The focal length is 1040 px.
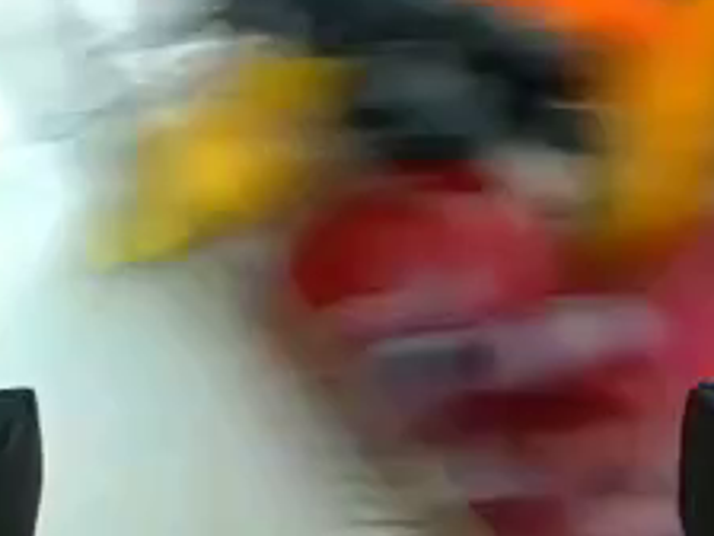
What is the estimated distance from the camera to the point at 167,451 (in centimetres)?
29.7

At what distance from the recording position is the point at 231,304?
0.316m

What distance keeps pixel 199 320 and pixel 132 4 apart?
11.0 cm

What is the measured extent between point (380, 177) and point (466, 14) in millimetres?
44

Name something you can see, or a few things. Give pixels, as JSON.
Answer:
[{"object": "blurred produce", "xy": [645, 154]}]

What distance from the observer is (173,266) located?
31.4cm

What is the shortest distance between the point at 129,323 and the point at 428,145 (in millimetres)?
110

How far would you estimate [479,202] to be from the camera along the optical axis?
0.849 ft

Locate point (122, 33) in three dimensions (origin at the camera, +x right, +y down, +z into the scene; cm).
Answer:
(-7.7, -7.7, 33.5)

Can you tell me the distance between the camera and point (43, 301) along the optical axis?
0.301m

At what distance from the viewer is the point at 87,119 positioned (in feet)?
1.058

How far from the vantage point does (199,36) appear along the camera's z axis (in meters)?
0.343

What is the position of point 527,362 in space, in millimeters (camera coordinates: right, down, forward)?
(41, 23, 257)

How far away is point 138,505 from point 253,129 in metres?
0.110

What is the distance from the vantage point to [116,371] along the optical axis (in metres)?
0.300
